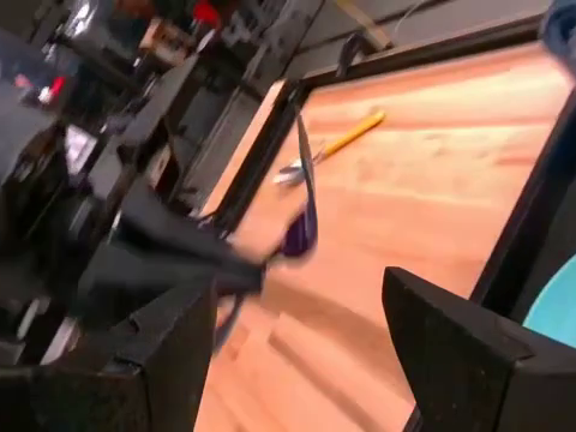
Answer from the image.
Estimate how far from the lens the point at (540, 342) is. Measure in cm. -> 6.8 centimeters
Estimate how far from the lens the point at (109, 340) is. Measure in cm. -> 6.3 centimeters
Estimate how far from the lens the point at (528, 383) is. Measure in cm. -> 5.7 centimeters
Estimate how far from the lens the point at (187, 239) is. Measure in cm. -> 19.1 centimeters
